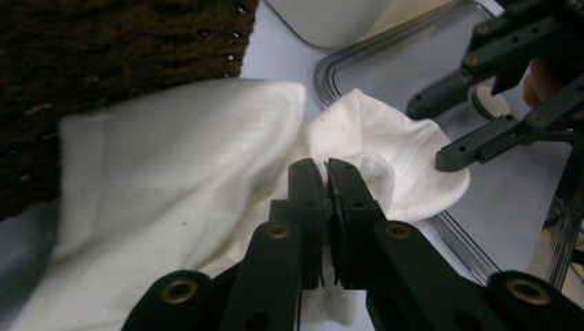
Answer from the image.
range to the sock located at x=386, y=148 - 16.3 centimeters.
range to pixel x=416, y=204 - 15.1 centimeters.
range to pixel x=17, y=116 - 7.8 centimeters.
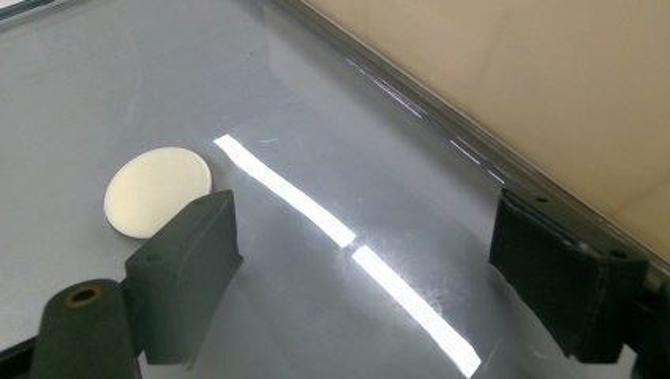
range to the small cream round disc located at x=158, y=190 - 11.6 centimeters.
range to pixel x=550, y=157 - 10.8 centimeters.
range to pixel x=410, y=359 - 9.2 centimeters.
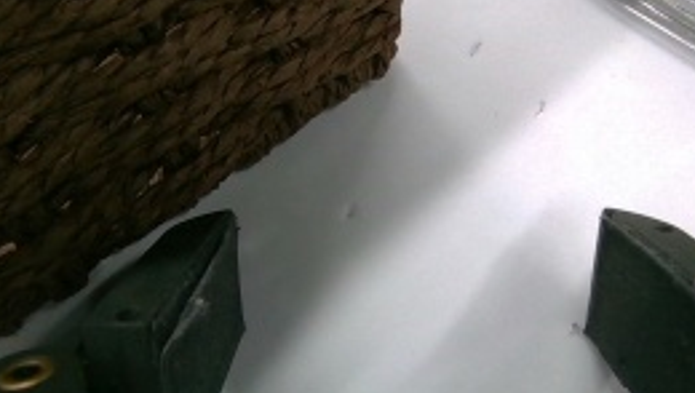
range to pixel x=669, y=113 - 12.6 centimeters.
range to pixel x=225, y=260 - 8.0 centimeters.
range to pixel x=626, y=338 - 7.9 centimeters.
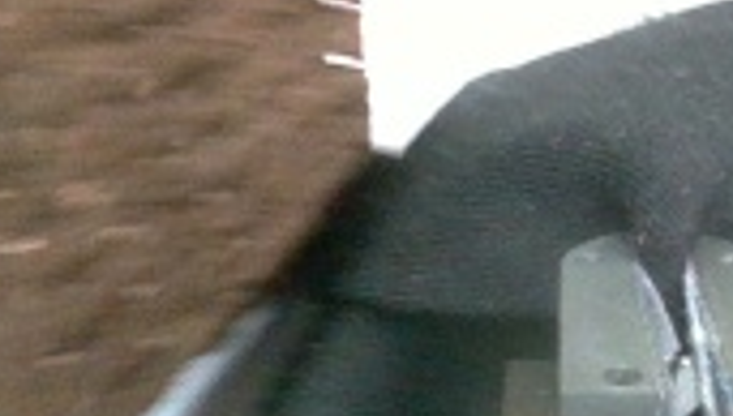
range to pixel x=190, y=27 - 11.3 centimeters.
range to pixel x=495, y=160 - 12.4 centimeters.
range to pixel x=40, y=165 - 11.0 centimeters.
